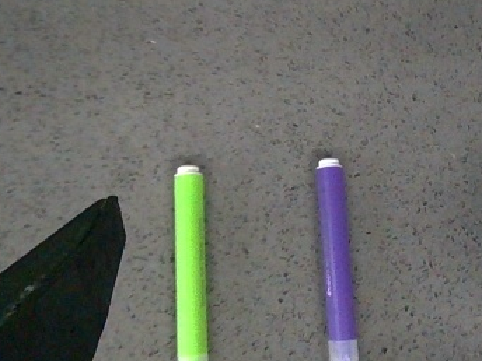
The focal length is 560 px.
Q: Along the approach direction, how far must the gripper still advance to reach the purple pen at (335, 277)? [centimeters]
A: 13.8 centimeters
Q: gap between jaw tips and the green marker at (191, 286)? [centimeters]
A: 21.2 centimeters
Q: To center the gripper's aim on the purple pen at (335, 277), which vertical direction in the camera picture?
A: down
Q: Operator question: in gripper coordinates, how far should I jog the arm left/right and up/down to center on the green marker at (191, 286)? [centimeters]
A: 6.2 centimeters to the left / 15.8 centimeters down
